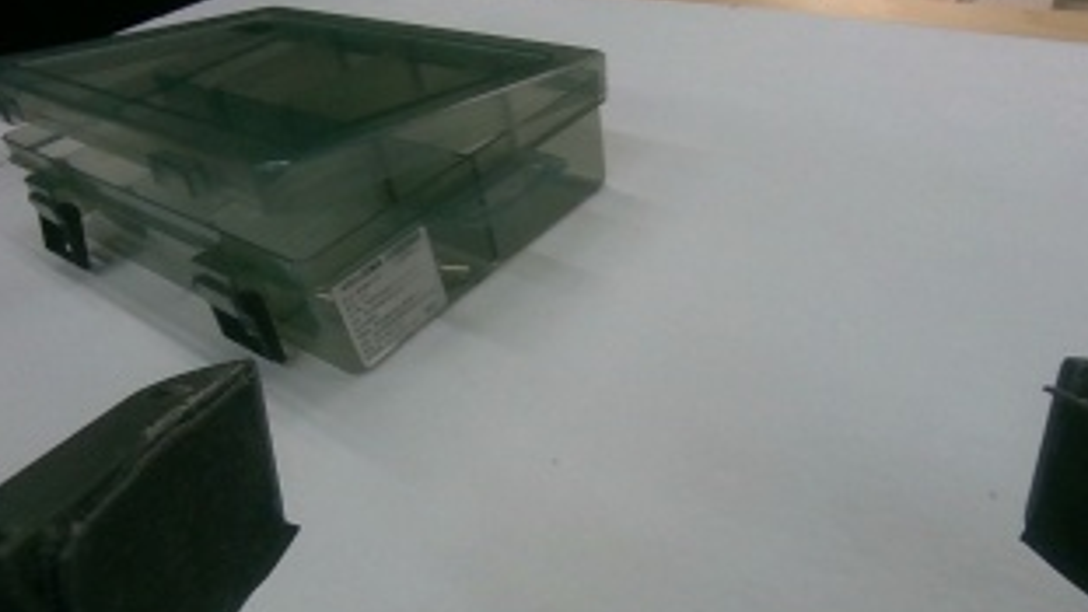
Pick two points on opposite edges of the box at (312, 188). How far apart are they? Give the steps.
Physical size ≈ 20.6 cm
Opposite edges: (8, 147), (553, 221)
Apparent size = √((553 - 8)² + (221 - 147)²) = 550 px
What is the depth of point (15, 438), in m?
0.22
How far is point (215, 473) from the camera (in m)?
0.08
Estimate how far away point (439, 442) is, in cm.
19.9
